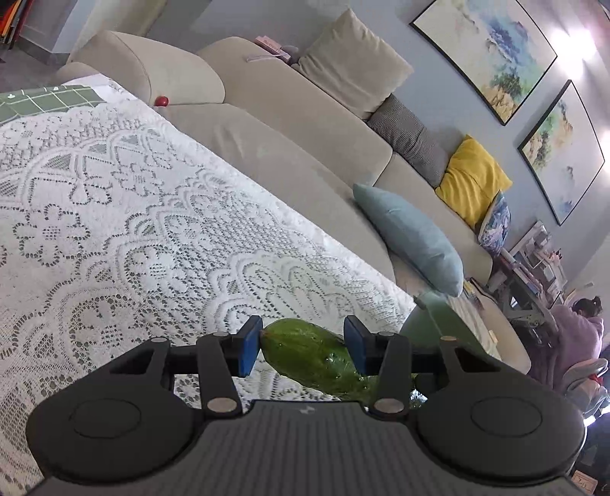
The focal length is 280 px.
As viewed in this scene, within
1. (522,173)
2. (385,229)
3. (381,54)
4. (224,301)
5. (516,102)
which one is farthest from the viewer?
(522,173)

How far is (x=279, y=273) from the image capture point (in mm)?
331

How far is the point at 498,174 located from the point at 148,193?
66.85 inches

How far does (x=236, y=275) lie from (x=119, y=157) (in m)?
0.21

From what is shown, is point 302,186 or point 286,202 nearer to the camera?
point 286,202

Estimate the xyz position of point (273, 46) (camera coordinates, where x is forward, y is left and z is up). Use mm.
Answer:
(1060, 154, 970)

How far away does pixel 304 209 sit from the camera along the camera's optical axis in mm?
573

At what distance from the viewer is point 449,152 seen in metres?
1.37

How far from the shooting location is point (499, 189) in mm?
1352

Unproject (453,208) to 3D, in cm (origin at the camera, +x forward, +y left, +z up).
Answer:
(136.4, -78.8, 24.6)

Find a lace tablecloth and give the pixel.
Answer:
(114, 229)

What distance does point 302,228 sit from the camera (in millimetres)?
478

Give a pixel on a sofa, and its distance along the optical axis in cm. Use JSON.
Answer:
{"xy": [305, 126], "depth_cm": 112.2}

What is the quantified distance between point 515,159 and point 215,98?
171.1cm

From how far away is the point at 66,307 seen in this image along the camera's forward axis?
0.13 m

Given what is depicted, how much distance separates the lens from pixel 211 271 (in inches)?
10.01

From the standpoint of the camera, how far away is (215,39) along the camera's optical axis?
3.547ft

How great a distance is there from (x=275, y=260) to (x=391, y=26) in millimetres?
1451

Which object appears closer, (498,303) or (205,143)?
(205,143)
